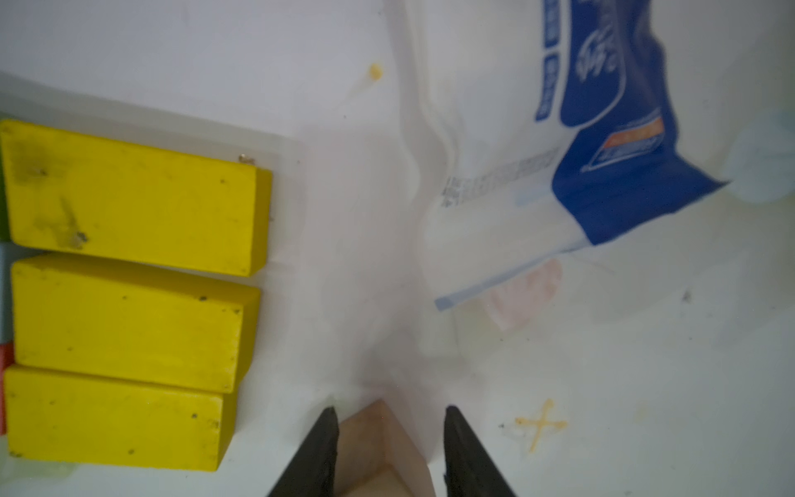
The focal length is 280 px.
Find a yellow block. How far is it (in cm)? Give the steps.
Pixel: (103, 197)
Opposite edges: (122, 259), (140, 145)
Span in pixels = √((140 - 122)² + (259 - 145)²) = 115 px
Actual span ≈ 3.1 cm
Depth = focal length × actual span / span in pixels = 280 × 3.1 / 115 = 7.5 cm
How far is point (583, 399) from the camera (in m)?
0.129
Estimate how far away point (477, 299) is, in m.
0.112
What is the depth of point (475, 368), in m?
0.119
